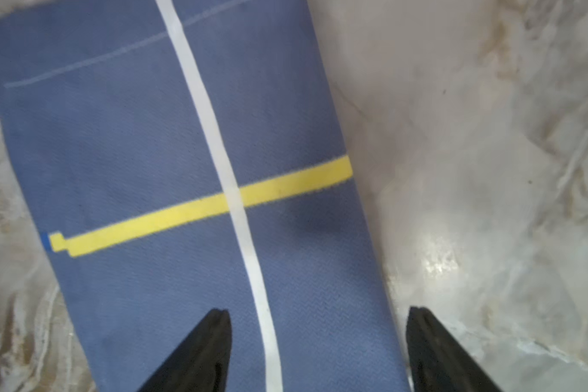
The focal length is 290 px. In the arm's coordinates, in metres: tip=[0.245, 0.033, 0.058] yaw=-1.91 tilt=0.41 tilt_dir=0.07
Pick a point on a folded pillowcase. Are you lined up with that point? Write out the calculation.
Folded pillowcase: at (136, 126)
Where the gripper would land: (334, 277)
Gap right in the image ≈ -0.093 m
Gap up in the image ≈ 0.060 m
Image right, in the arm's axes = (cos(yaw), sin(yaw)) = (cos(-1.91), sin(-1.91)) = (-0.333, -0.943)
Image up, in the arm's axes = (-sin(yaw), cos(yaw)) = (0.943, -0.333)
Move = gap right × image right + gap up × image up = -0.093 × (-0.333, -0.943) + 0.060 × (0.943, -0.333) = (0.088, 0.068) m
Target = tip + move = (0.245, 0.033) + (0.088, 0.068) = (0.333, 0.101) m
Length of the move = √(0.088² + 0.068²) = 0.111 m
Lined up (within 0.02 m)? 0.111 ≥ 0.02, so no
